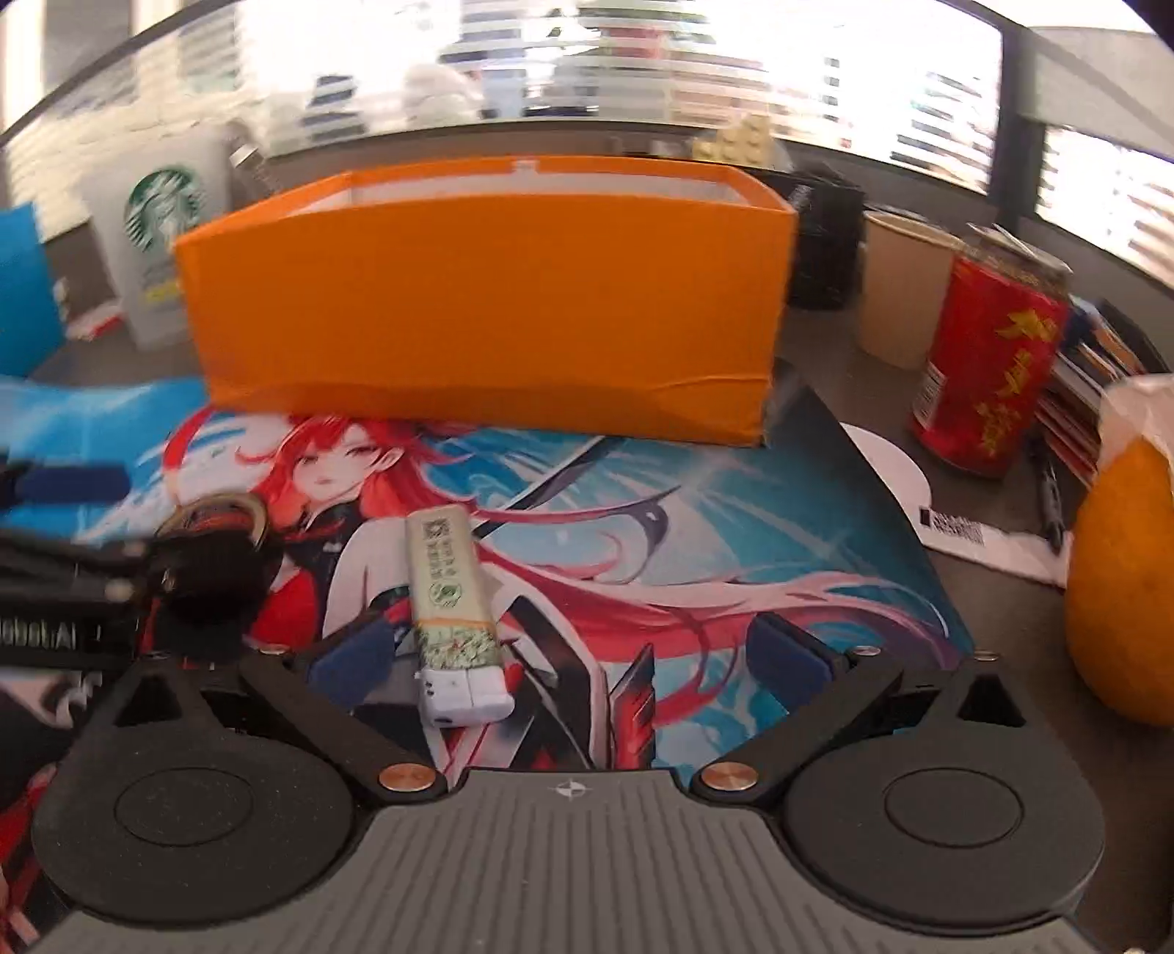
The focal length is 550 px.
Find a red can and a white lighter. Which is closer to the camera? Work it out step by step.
Red can: pixel (1004, 312), depth: about 17.0 cm
White lighter: pixel (462, 677), depth: about 13.9 cm
Compare the depths: 13.9 < 17.0
Answer: white lighter
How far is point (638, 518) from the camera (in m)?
0.201
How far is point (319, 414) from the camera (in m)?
0.257
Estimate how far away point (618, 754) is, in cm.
13.0
